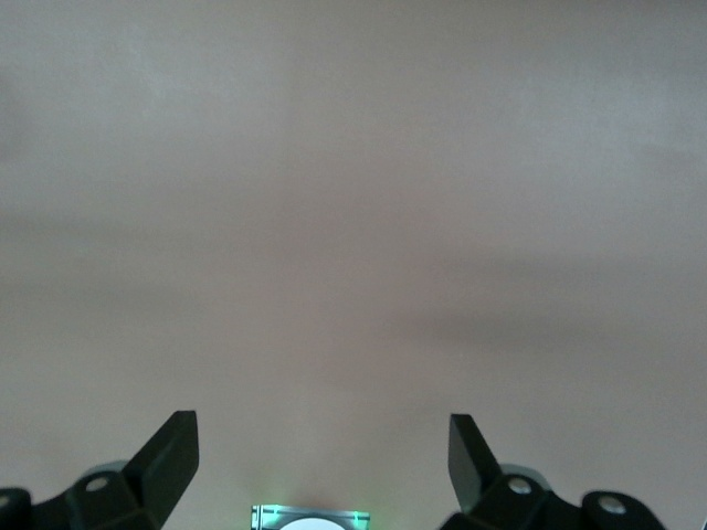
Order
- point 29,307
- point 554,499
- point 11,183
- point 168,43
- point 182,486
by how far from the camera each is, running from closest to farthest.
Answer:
point 554,499 → point 182,486 → point 168,43 → point 11,183 → point 29,307

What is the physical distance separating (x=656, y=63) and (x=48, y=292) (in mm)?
868

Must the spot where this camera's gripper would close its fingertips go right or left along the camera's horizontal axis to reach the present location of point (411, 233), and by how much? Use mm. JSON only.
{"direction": "right", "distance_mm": 86}

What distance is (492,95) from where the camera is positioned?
542mm

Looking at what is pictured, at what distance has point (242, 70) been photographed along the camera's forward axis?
528 millimetres

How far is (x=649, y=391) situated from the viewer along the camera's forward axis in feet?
2.166

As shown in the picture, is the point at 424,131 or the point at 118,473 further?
the point at 424,131

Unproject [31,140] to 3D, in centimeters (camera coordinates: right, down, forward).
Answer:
(-41.8, -16.2, 54.5)

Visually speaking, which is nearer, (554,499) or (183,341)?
(554,499)

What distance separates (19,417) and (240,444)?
13.32 inches

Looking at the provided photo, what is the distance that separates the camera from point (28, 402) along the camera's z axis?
0.643 meters

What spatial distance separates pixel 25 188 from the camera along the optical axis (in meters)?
0.560

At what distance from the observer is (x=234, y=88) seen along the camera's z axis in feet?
1.751

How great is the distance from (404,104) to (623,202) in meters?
0.329

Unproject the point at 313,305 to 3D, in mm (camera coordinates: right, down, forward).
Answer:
(-61, 55, 611)

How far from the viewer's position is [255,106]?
21.25 inches

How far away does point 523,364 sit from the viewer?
643 mm

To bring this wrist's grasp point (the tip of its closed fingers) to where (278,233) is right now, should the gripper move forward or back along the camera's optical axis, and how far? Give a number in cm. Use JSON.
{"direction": "forward", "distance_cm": 41.9}

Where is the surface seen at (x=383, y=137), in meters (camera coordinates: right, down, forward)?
(0.036, -0.167, 0.553)

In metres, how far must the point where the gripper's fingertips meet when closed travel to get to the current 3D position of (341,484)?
0.607

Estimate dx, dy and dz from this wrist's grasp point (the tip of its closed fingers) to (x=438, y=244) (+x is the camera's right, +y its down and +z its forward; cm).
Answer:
(12.4, -9.0, 42.8)

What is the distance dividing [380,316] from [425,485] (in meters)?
0.309

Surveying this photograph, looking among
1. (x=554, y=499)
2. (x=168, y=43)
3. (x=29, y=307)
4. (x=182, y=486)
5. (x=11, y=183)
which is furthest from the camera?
(x=29, y=307)

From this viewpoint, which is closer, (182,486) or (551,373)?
(182,486)

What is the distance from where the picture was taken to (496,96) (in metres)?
0.542

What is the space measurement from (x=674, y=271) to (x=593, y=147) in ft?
0.732

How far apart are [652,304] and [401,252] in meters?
0.380
